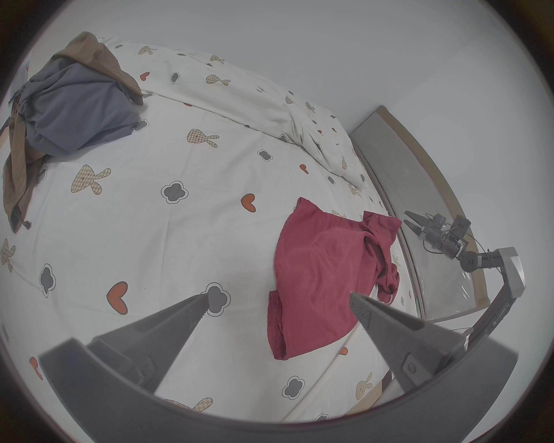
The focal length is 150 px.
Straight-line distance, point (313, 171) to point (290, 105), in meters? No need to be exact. 0.38 meters.
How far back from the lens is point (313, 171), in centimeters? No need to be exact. 51 centimeters.
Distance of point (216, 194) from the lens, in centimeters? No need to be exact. 27 centimeters.
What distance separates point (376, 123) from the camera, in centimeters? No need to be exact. 89 centimeters.
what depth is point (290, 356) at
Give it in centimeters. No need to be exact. 19 centimeters.
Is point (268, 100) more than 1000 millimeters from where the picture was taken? No.
